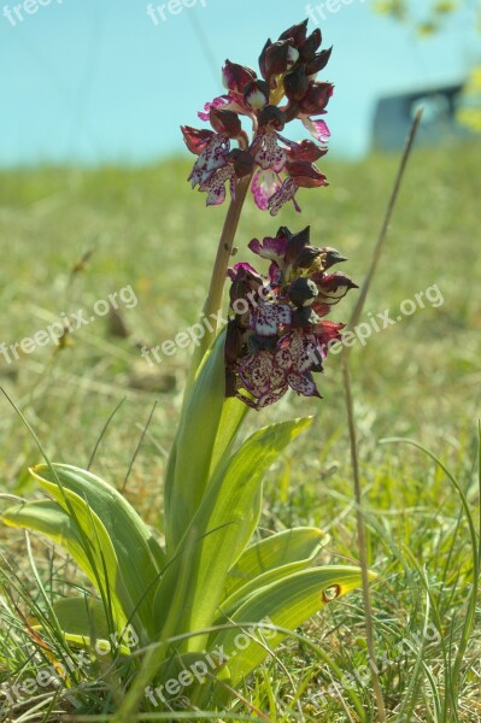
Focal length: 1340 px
Tell me the distance from the viewpoint to the green stem @ (x=218, y=278). Answer in centimeters. Answer: About 61.3 cm.
What's the range from the camera to the surface at (x=297, y=585)? Answer in centimeters. Answer: About 61.2 cm.
From this vantage point, how far off is the broad green leaf @ (x=223, y=529)? Answer in centimeters. Answer: About 62.3 cm.
What is the Euclidean distance between the surface at (x=127, y=517) and the surface at (x=297, y=585)? Answer in centimeters. Answer: About 8.9 cm.
